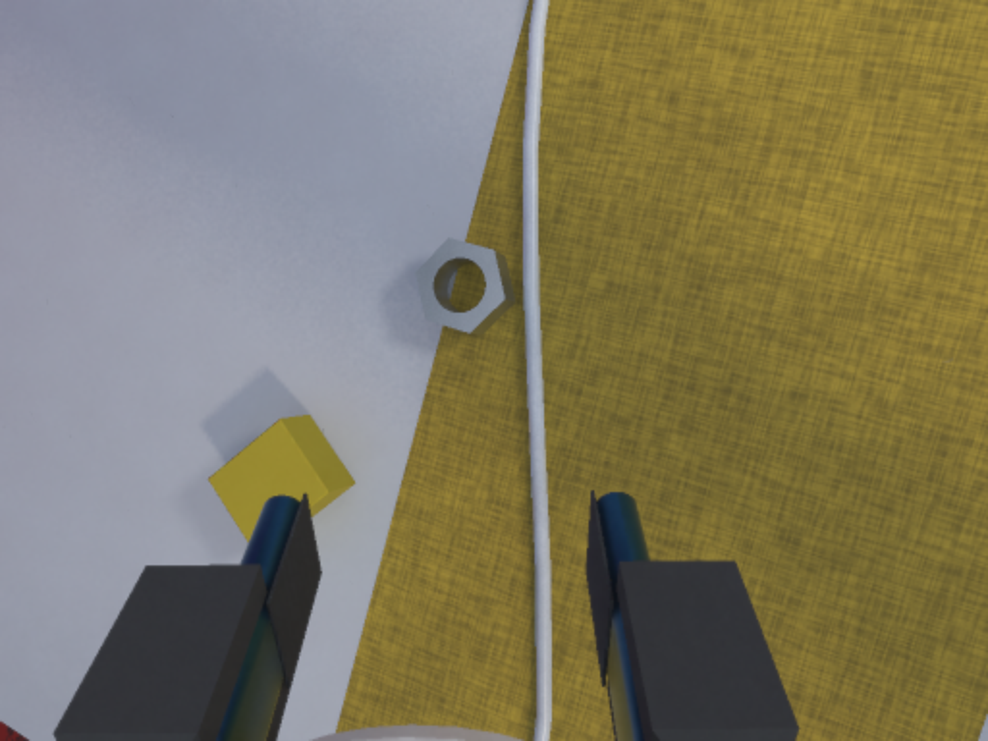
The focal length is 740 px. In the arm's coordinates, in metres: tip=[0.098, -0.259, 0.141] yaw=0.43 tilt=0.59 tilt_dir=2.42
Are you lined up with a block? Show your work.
Block: pixel (280, 471)
Spot straight below the gripper: (572, 449)
Offset right in the image ≈ -0.112 m
Offset up in the image ≈ -0.008 m
Image right, in the arm's axes = (cos(yaw), sin(yaw)) = (cos(0.43), sin(0.43)) = (0.909, 0.417)
Image up, in the arm's axes = (-sin(yaw), cos(yaw)) = (-0.417, 0.909)
Move = offset right × image right + offset up × image up = -0.112 × (0.909, 0.417) + (-0.008) × (-0.417, 0.909) = (-0.098, -0.054) m
Target = tip + move = (0.098, -0.259) + (-0.098, -0.054) = (0.000, -0.313) m
Distance to move = √((-0.098)² + (-0.054)²) = 0.112 m
Lined up (within 0.02 m)? 0.112 ≥ 0.02, so no
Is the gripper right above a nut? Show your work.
Nut: pixel (440, 280)
Spot straight below the gripper: (572, 449)
Offset right in the image ≈ -0.049 m
Offset up in the image ≈ 0.065 m
Image right, in the arm's axes = (cos(yaw), sin(yaw)) = (cos(0.43), sin(0.43)) = (0.909, 0.417)
Image up, in the arm's axes = (-sin(yaw), cos(yaw)) = (-0.417, 0.909)
Move = offset right × image right + offset up × image up = -0.049 × (0.909, 0.417) + 0.065 × (-0.417, 0.909) = (-0.072, 0.039) m
Target = tip + move = (0.098, -0.259) + (-0.072, 0.039) = (0.026, -0.220) m
Distance to move = √((-0.072)² + 0.039²) = 0.082 m
Lined up (within 0.02 m)? 0.082 ≥ 0.02, so no
